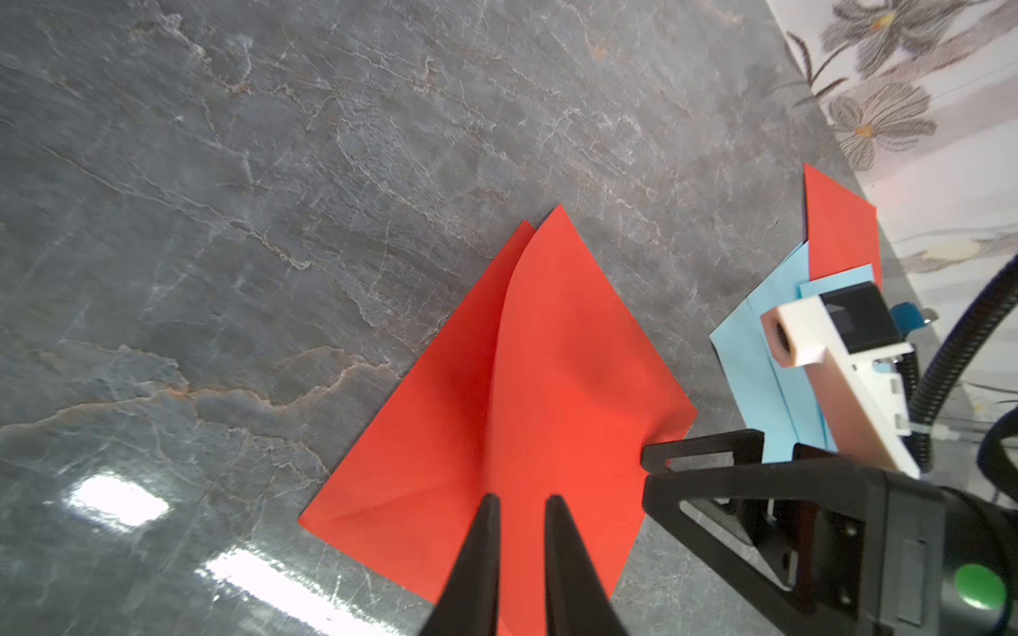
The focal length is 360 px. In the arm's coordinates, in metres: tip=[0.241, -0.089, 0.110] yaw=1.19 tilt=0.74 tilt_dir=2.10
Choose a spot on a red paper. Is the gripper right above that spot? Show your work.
Red paper: pixel (542, 343)
Spot straight below the gripper: (420, 436)
Error right in the picture ≈ 0.076 m
Error up in the picture ≈ 0.045 m
Picture right, in the arm's axes = (cos(yaw), sin(yaw)) = (cos(1.19), sin(1.19)) = (0.372, 0.928)
Picture up, in the arm's axes = (-sin(yaw), cos(yaw)) = (-0.928, 0.372)
Move = error right × picture right + error up × picture up = 0.076 × (0.372, 0.928) + 0.045 × (-0.928, 0.372) = (-0.013, 0.087) m
Goal = tip + move = (0.241, -0.089) + (-0.013, 0.087) = (0.228, -0.002) m
Length of the move = √((-0.013)² + 0.087²) = 0.088 m
Lined up (within 0.02 m)? 0.088 ≥ 0.02, so no
